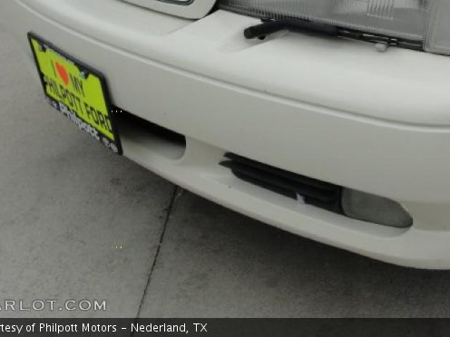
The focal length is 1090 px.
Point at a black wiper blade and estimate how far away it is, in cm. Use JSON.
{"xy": [324, 31], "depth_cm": 172.9}
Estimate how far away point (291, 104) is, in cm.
169.0
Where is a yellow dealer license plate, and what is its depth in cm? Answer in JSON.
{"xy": [76, 92], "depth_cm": 206.6}
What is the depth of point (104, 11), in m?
1.997
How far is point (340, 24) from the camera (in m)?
1.747
